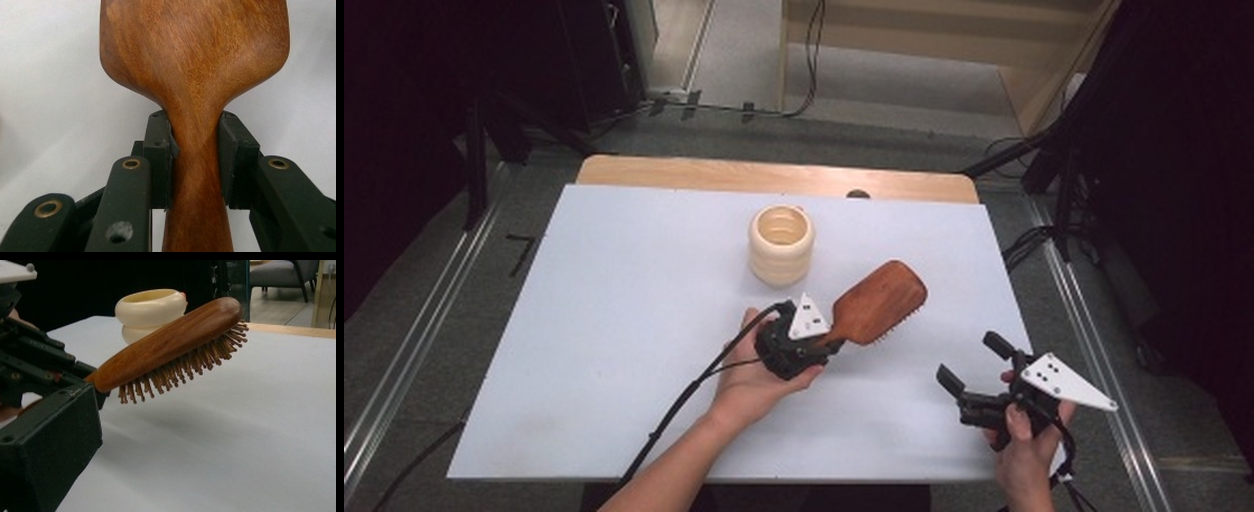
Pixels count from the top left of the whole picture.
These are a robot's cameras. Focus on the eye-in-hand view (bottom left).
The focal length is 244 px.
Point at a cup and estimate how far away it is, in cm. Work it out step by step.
Position in the image: (150, 310)
Endpoints: (121, 324), (183, 292)
Apparent size = sqrt((183 - 121)**2 + (324 - 292)**2) = 70 px
True size ~ 9.9 cm
Depth = focal length * true size / apparent size = 244 * 9.9 / 70 = 34.5 cm
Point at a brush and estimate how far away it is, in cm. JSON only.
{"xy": [178, 344], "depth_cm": 16.3}
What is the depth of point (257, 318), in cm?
276.1
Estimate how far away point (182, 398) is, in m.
0.30
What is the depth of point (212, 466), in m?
0.21
